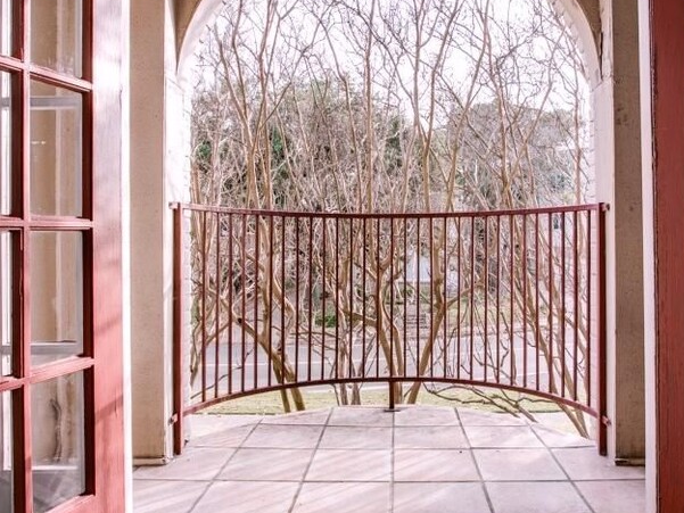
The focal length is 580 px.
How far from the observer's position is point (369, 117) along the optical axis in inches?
238

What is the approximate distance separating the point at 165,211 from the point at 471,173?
162 inches

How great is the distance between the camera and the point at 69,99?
1.73m

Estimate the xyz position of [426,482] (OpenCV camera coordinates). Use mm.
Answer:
(345, 916, 2317)

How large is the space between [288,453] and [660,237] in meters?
1.90

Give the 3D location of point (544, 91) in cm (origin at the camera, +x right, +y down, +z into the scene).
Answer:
(212, -172, 590)

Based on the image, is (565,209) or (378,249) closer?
(565,209)

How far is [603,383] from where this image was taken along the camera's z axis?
8.39 ft

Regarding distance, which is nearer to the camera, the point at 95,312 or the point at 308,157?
the point at 95,312

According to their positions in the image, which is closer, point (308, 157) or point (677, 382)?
point (677, 382)

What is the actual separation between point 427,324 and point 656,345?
488 centimetres

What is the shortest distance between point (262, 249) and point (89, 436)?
14.8ft

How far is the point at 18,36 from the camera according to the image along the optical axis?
153 centimetres

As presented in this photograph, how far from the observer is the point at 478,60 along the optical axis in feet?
19.5

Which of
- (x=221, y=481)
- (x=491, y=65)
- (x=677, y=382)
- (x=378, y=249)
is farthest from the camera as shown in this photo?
(x=491, y=65)

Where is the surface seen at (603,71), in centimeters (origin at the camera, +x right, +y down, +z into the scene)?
(118, -84, 253)

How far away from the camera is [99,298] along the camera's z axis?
5.60 feet

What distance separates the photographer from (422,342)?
22.0ft

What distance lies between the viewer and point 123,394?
1.81 m

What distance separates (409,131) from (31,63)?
16.0 feet

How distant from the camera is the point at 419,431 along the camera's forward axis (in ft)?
9.85

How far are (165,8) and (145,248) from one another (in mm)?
1052

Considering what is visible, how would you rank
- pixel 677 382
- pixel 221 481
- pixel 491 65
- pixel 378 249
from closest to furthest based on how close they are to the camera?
pixel 677 382 → pixel 221 481 → pixel 378 249 → pixel 491 65
